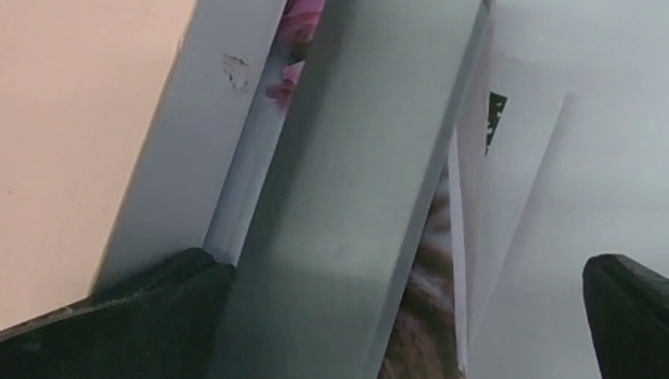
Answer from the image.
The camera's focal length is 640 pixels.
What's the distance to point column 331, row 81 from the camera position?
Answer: Roughly 16.8 centimetres.
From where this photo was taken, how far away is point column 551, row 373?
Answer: I'd say 30.2 centimetres.
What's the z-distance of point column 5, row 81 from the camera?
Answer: Roughly 13.5 centimetres.
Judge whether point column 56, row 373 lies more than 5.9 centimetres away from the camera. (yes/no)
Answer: Yes
